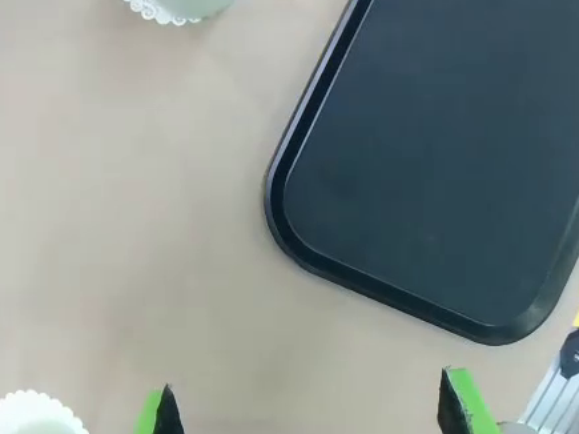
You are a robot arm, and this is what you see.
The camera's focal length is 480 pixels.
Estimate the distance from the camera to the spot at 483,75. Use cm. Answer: 34.3
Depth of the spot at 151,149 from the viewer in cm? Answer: 33.0
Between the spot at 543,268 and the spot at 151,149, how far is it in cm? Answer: 32.7
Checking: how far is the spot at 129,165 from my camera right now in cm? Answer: 33.1
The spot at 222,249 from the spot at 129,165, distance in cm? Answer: 9.0
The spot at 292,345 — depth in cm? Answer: 35.9
